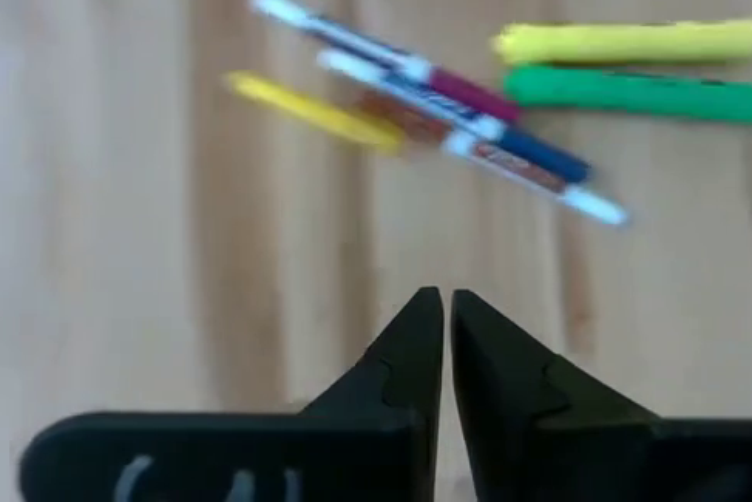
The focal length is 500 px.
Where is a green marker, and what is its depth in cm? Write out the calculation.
Location: (539, 85)
Endpoints: (638, 111), (641, 74)
Size in the image = √((641 − 638)² + (111 − 74)²) = 37 px
Actual size ≈ 1.7 cm
Depth = focal length × actual size / size in the image = 500 × 1.7 / 37 = 23.0 cm
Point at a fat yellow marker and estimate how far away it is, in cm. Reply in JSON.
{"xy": [680, 40], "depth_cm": 23.0}
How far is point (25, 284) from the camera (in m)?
0.24
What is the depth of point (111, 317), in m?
0.24
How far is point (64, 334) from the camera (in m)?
0.24
